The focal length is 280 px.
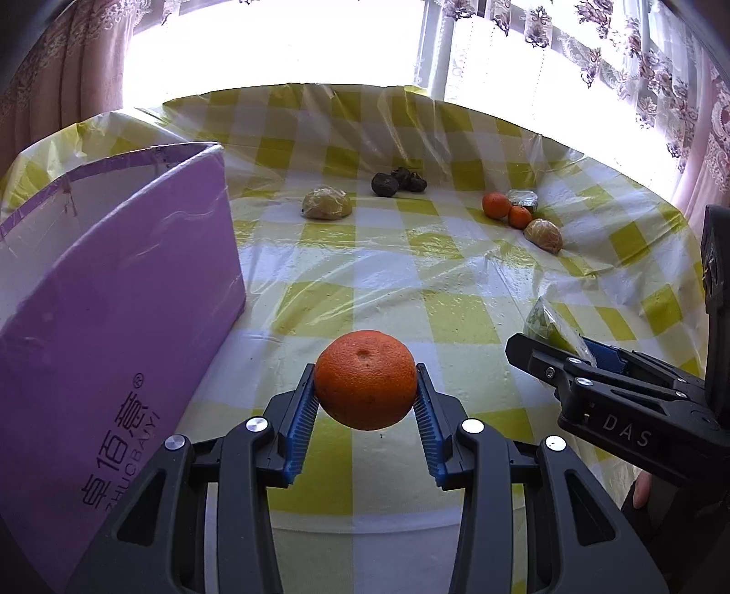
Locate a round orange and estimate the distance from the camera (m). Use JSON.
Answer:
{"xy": [365, 380], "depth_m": 0.095}

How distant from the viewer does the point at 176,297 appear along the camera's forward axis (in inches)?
4.33

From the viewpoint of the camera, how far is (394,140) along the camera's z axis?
0.411m

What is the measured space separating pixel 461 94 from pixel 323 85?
0.975 ft

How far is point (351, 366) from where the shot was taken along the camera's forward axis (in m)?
0.098

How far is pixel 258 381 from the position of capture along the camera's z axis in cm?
15.4

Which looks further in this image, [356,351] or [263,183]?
[263,183]

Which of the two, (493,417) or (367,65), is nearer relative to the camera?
(493,417)

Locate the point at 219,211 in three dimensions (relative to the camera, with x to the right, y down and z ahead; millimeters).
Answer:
(-83, -51, 137)

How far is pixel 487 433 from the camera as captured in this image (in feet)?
0.235

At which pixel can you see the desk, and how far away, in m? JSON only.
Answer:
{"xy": [365, 255], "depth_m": 0.266}

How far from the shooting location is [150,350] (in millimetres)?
94

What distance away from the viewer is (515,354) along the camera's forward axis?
13.9cm

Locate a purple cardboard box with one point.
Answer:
(114, 320)

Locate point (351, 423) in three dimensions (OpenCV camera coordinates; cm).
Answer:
(-0.6, 4.5, 9.8)

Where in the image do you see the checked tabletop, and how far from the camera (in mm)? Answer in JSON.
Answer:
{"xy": [456, 283], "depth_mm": 248}

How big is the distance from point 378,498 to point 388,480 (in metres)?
0.011

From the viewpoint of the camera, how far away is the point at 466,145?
415 millimetres

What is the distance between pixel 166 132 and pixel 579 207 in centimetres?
65.1

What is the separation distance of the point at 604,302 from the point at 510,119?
0.433 metres

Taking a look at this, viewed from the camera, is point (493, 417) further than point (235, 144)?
No
